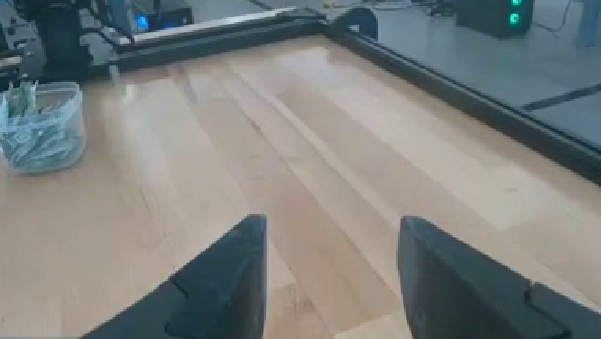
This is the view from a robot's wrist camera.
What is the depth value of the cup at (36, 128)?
43.5 cm
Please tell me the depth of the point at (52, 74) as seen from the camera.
66.2 cm
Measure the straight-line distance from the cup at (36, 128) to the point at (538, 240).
40.6 cm
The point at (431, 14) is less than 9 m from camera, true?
yes
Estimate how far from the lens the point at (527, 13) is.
357.3 cm
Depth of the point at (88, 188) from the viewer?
43.7 cm
